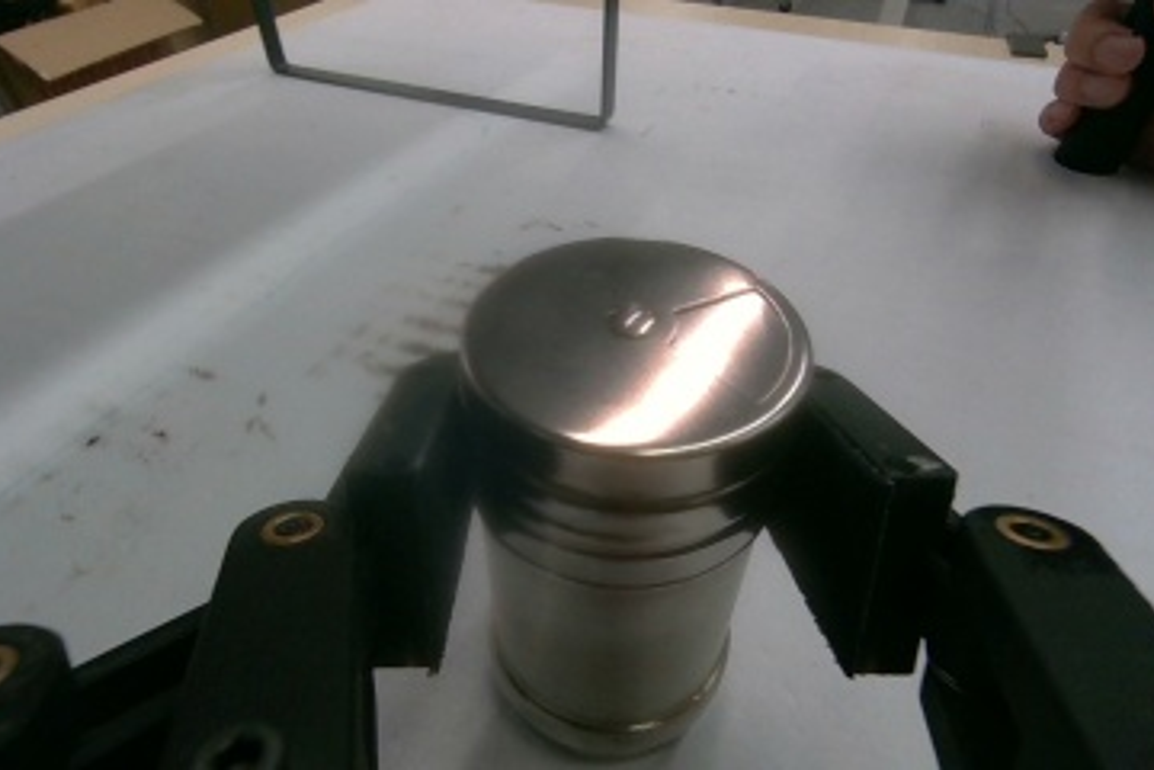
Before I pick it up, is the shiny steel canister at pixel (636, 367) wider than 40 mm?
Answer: No.
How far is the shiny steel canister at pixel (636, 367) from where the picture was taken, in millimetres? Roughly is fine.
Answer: About 65 mm.
